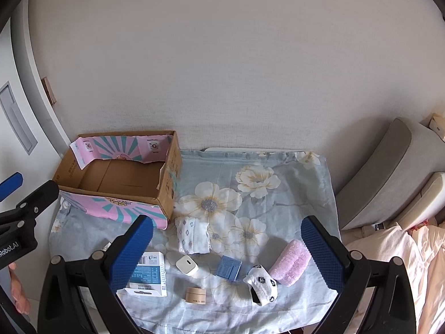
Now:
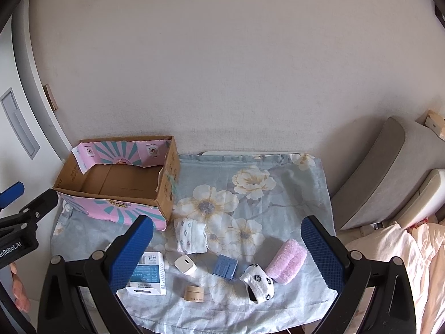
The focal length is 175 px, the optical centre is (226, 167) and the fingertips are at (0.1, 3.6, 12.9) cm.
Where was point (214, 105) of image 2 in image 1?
[218, 99]
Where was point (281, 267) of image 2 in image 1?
[286, 268]
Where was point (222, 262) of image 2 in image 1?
[225, 263]
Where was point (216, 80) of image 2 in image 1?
[222, 73]
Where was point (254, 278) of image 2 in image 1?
[258, 280]
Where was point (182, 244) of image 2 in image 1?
[184, 244]
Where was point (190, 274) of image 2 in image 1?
[192, 274]
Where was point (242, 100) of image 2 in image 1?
[249, 94]
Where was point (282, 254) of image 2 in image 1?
[286, 255]
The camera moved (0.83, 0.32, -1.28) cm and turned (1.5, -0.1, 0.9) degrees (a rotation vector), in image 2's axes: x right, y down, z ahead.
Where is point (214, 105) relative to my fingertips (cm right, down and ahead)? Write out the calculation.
In image 1: (218, 99)
Lens distortion: small
With the camera's turn undone = (218, 99) rotated by (-1.5, 0.1, -0.9) degrees = (217, 104)
Shift in x = 217 - 214 = 3 px, too small to triangulate
Estimated depth ≈ 32.9 cm
Right of the camera ≈ -2.5 cm
Down from the camera ≈ -12.1 cm
Offset = (right, down, depth) - fingertips = (-2.5, -12.1, 32.9) - (0.1, 3.6, 12.9) = (-2.6, -15.7, 20.0) cm
Would closing now pinch that exact spot? no
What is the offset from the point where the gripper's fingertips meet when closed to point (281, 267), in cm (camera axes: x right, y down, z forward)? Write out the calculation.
In image 1: (286, 268)
Lens distortion: too large to triangulate
Estimated depth ≈ 24.9 cm
Right of the camera ≈ 9.2 cm
Down from the camera ≈ 16.7 cm
Offset = (right, down, depth) - fingertips = (9.2, 16.7, 24.9) - (0.1, 3.6, 12.9) = (9.1, 13.1, 12.0) cm
Would closing now pinch that exact spot? no
